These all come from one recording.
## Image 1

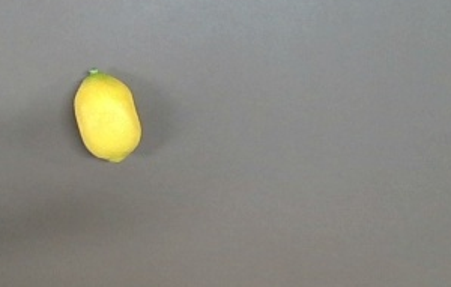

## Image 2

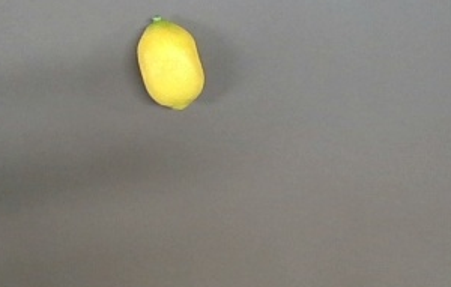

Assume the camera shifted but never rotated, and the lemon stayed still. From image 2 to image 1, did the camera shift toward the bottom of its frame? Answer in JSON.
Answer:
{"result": "no"}
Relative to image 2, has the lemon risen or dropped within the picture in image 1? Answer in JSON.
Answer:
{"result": "dropped"}
